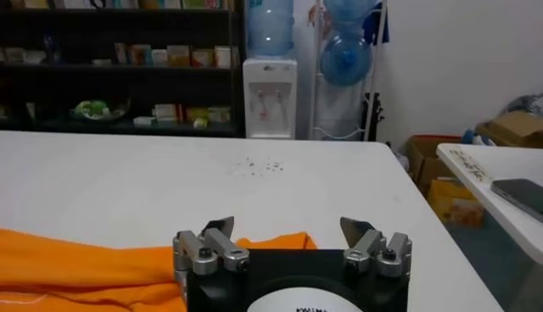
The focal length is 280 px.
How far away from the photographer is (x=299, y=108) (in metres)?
1.965

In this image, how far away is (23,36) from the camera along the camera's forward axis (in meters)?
1.903

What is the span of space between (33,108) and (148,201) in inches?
81.52

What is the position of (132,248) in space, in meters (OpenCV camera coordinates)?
(-0.197, 0.124, 0.388)

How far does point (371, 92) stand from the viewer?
156.0 centimetres

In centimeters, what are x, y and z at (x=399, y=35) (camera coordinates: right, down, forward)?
(77.0, -76.7, 172.7)

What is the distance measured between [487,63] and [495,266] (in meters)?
1.228

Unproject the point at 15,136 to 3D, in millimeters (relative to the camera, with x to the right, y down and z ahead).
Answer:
(-738, -63, 795)

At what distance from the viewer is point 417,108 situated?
6.288 ft

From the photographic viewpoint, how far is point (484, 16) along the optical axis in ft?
5.423

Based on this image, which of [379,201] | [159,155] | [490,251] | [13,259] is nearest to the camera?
[13,259]

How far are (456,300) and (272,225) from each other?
0.256 m

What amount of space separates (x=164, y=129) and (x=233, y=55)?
0.655m

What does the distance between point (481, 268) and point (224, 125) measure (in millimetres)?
1629

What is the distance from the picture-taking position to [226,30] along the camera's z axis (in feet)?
5.917

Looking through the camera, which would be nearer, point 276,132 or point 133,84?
point 276,132

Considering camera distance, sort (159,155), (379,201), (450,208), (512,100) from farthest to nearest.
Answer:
1. (512,100)
2. (450,208)
3. (159,155)
4. (379,201)

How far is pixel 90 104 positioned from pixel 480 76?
254.2 centimetres

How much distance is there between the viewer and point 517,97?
1834mm

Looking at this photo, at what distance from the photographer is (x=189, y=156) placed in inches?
26.73

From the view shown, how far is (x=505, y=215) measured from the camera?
39.4cm

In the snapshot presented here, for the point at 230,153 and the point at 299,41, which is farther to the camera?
the point at 299,41
